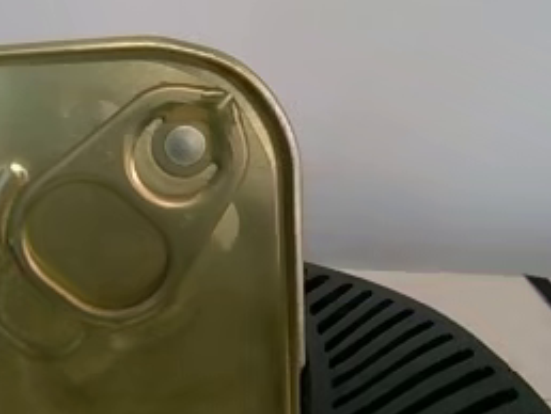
Q: What's the depth to pixel <43, 82>?
A: 3.6 inches.
Q: Is pixel <513, 301> less than 40 inches away from where the picture was taken? Reply YES or NO.
A: YES.
Q: camera to pixel <423, 321> distance pls
A: 4.3 inches.
Q: As seen in the photo, which lies farther from the camera: pixel <526, 139> or pixel <86, 255>?
A: Pixel <526, 139>.
